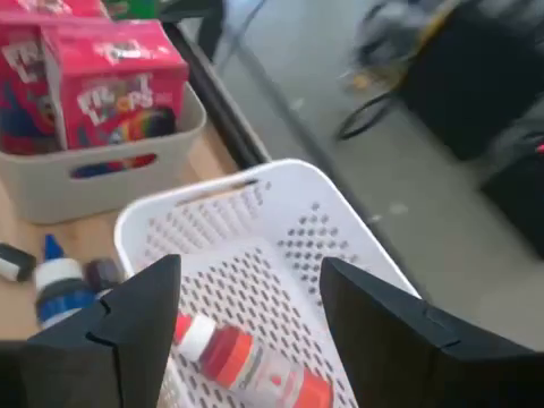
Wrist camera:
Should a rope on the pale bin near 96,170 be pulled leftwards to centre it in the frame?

No.

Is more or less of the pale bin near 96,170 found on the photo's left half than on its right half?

More.

